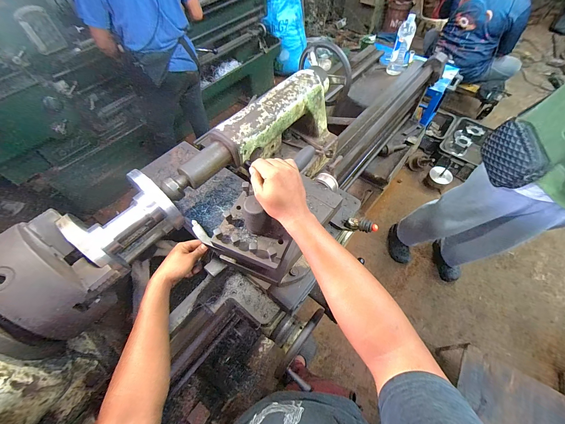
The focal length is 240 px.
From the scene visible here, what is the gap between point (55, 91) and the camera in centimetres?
137.4

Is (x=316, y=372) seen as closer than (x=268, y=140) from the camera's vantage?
No

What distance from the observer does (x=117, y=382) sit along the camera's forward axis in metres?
0.397

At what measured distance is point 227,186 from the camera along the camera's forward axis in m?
0.776

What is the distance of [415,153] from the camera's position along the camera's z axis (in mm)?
2027

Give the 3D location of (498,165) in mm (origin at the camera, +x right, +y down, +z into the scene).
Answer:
(766, -164, 869)

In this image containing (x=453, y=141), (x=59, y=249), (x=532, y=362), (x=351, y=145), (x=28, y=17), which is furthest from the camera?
(x=453, y=141)

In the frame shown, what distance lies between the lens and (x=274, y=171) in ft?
1.294

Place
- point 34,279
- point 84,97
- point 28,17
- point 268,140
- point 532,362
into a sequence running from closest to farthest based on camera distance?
point 34,279, point 268,140, point 28,17, point 532,362, point 84,97

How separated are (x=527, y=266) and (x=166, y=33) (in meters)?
2.503

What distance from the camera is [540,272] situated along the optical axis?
5.223 ft

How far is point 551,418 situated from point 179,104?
228.5cm

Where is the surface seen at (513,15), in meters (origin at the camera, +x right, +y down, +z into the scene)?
(1.675, -1.424, 1.775)

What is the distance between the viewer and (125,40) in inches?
45.10

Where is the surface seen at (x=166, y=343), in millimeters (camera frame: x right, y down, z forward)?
(-224, 254, 472)

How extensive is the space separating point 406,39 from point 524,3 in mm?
1265

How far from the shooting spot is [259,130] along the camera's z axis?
0.675m

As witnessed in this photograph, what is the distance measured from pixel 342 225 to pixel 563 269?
191.5 cm

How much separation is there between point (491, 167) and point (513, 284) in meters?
1.158

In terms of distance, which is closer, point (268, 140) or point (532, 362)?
point (268, 140)

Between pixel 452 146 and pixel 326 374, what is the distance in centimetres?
192.4

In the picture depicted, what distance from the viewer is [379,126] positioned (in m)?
1.069

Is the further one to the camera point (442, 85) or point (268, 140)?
point (442, 85)
